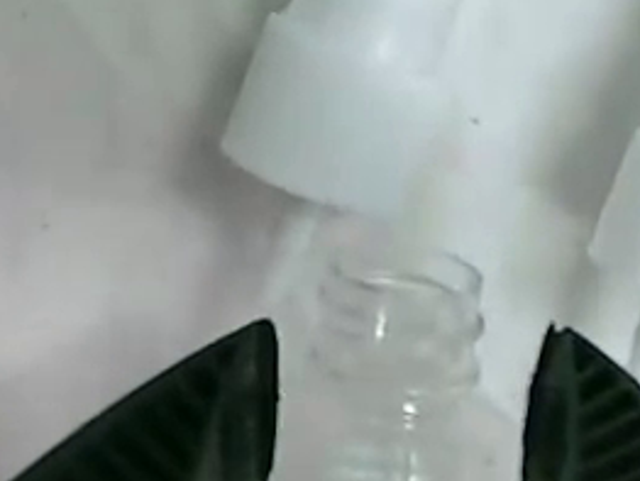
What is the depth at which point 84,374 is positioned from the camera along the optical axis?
0.164 meters

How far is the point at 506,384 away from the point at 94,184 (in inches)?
2.63

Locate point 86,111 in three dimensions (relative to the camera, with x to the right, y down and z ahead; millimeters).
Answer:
(-33, -18, 156)

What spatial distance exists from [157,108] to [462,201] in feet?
0.148

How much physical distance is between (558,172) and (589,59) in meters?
0.016

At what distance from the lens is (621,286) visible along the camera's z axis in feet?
0.517

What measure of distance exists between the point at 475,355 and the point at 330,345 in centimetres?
2.1

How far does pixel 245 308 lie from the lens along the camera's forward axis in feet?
0.530

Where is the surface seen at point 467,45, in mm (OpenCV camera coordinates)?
(20, -27, 151)

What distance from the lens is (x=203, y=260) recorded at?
0.527 feet

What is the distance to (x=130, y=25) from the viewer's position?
0.500ft

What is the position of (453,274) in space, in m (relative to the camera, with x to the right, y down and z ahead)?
(0.019, 0.005, 0.158)

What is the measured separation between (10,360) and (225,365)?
1.89 inches

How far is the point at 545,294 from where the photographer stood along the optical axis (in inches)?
6.27

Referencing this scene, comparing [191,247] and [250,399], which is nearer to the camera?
[250,399]

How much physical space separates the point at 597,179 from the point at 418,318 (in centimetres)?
3.2

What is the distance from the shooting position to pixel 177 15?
0.152 metres

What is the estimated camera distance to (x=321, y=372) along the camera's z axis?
16.2cm

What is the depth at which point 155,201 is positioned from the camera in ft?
0.522

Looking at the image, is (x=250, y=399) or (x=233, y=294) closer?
(x=250, y=399)
